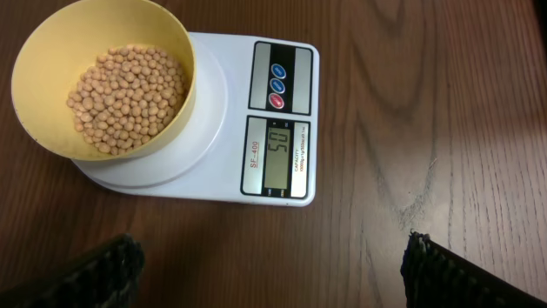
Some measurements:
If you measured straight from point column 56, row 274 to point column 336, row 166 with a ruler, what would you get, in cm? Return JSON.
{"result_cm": 22.0}

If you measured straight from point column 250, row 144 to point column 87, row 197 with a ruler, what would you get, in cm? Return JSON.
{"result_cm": 15.4}

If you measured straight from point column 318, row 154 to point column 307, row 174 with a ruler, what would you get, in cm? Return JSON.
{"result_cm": 2.9}

